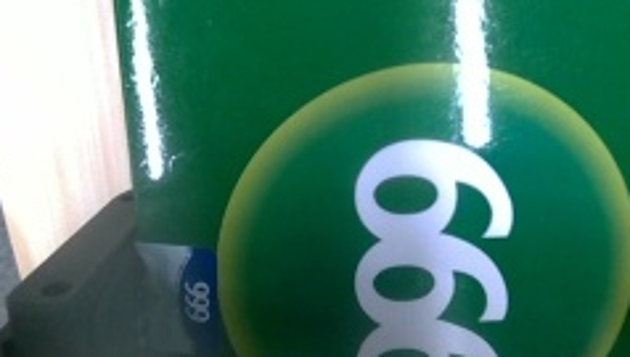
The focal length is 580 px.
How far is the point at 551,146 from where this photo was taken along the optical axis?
0.229ft

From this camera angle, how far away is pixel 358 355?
0.255ft

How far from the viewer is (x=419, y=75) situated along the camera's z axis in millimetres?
69

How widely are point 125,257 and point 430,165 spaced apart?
0.137 feet

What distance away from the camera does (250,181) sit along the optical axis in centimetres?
7.4

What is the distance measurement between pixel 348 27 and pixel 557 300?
4.5 cm

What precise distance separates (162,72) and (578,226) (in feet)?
0.184

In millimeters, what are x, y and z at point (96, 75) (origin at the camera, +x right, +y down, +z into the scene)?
(-99, -47, 269)

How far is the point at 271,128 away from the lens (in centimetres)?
7.2

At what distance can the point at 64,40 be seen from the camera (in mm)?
266

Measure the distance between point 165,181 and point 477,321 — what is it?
0.147ft

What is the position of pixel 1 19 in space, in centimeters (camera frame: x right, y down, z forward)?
(-13.8, -7.0, 26.3)

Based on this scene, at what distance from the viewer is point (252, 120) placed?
0.072 metres

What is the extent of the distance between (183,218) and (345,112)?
25mm

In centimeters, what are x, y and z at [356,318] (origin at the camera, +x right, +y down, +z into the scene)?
(0.6, 1.9, 7.6)

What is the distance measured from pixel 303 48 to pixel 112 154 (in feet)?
0.747

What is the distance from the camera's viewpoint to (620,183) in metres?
0.071

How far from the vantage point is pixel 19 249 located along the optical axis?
28.9cm
